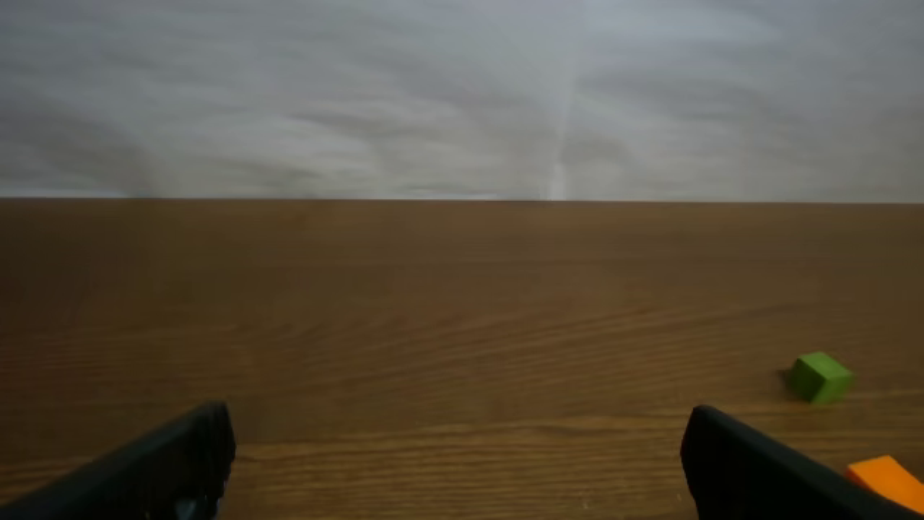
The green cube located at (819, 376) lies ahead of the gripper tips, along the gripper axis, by 21 centimeters.
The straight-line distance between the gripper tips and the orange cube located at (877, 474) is 35 centimeters.
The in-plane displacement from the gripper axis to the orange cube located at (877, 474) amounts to 27 centimeters to the right and 18 centimeters down.
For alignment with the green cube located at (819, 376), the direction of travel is right.
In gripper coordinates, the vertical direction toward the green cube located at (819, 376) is down.
